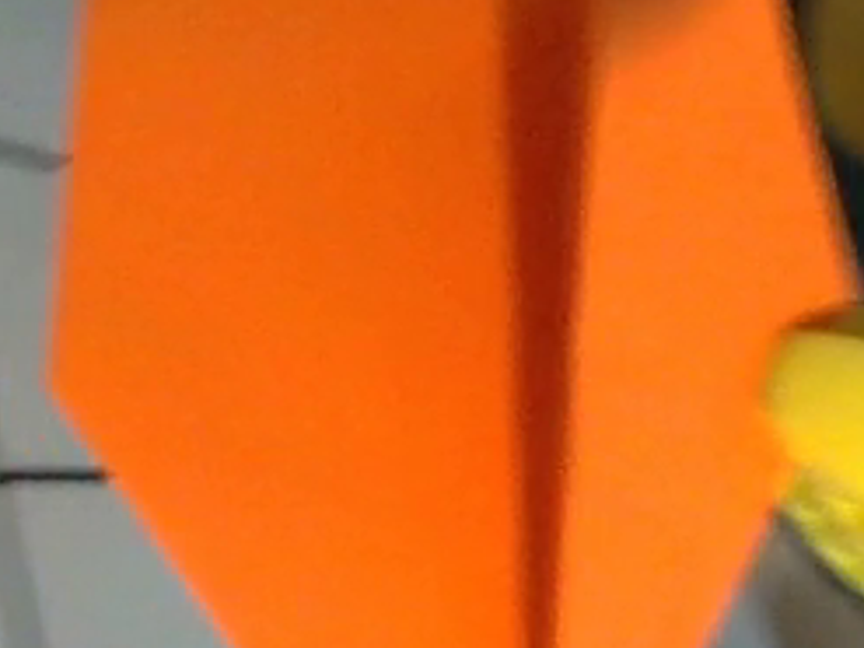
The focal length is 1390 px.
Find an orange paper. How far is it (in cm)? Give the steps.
Position in the image: (445, 243)
Opposite edges: (120, 481), (783, 335)
Span in pixels = √((783 − 120)² + (481 − 335)²) = 679 px
True span ≈ 10.9 cm
Depth = focal length × true span ÷ span in pixels = 1390 × 10.9 ÷ 679 = 22.3 cm
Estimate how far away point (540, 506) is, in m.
0.223
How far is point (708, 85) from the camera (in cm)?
21.2
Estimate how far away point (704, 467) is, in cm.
22.2
